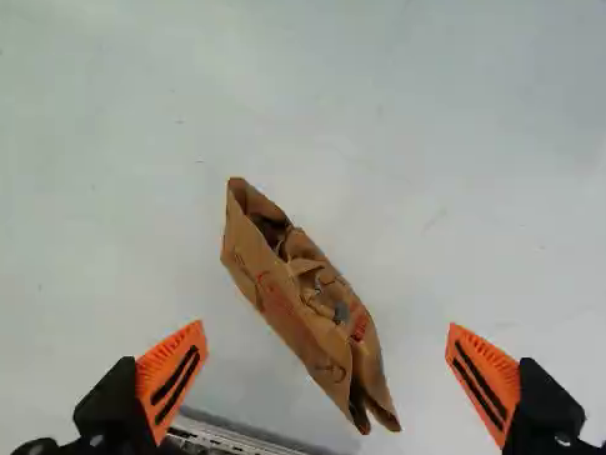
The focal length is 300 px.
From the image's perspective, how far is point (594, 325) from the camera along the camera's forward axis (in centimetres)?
62.4

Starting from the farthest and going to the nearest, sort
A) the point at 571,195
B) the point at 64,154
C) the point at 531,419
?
1. the point at 64,154
2. the point at 571,195
3. the point at 531,419

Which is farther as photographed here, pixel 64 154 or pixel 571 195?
pixel 64 154

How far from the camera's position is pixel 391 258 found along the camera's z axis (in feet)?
2.139

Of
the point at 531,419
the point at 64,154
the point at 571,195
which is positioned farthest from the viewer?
the point at 64,154

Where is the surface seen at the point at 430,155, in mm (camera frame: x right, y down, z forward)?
(278, -155, 653)

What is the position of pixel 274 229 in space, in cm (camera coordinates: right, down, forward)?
(-3.5, 0.3, 38.4)

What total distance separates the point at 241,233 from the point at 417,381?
1.805 feet

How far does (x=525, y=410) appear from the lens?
98 millimetres

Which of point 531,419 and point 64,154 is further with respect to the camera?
point 64,154

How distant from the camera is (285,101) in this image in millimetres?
676

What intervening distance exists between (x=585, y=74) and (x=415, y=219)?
48.5cm

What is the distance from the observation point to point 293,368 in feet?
2.160

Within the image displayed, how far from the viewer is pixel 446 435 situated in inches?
24.77

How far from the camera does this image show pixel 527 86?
0.645m

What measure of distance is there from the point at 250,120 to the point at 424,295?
21.22 inches

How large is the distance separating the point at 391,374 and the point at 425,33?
2.457ft

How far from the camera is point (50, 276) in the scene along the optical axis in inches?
27.43

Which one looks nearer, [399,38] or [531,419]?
[531,419]

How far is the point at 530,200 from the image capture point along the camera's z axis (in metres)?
0.636

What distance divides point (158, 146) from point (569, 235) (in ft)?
3.054

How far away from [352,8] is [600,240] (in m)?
0.747

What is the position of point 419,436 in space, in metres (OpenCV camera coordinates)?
(0.277, 0.497, 0.633)
